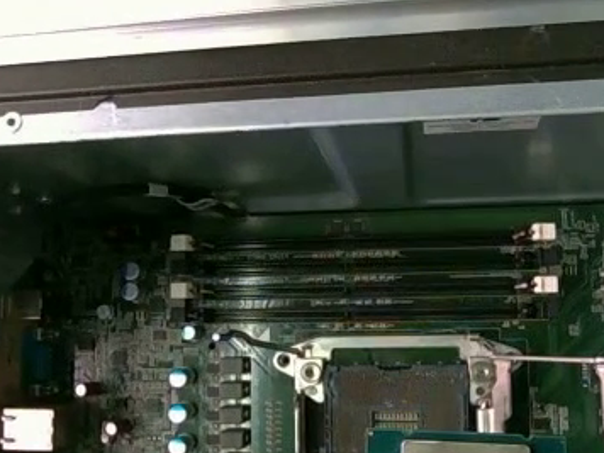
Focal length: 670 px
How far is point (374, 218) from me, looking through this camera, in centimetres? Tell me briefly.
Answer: Somewhere near 28.7 cm.
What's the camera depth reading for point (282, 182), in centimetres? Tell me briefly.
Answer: Estimated at 24.8 cm.
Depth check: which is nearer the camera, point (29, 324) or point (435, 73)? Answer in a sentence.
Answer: Point (435, 73) is closer.
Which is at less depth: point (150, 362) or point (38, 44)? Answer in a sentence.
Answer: Pretty sure it's point (150, 362).
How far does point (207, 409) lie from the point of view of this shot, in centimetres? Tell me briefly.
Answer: Maybe 28.7 cm.
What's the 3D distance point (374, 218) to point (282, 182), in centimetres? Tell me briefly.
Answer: About 5.6 cm, straight-line.
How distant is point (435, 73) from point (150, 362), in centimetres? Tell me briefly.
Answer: Around 20.3 cm.
